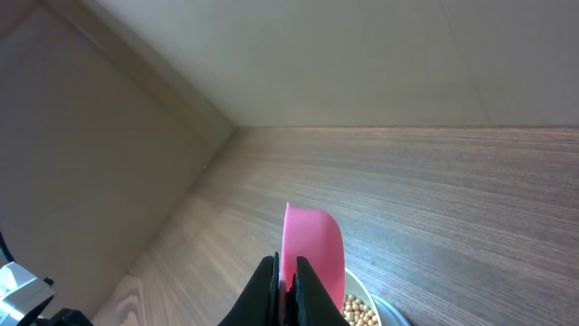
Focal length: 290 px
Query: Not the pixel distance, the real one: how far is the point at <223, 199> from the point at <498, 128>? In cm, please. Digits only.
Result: 59.8
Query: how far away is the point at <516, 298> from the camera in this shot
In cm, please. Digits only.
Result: 26.2
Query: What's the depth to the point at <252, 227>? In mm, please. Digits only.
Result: 597
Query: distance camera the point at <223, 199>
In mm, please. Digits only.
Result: 760
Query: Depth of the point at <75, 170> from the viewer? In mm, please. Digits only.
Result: 801
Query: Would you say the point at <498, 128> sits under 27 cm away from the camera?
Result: No.
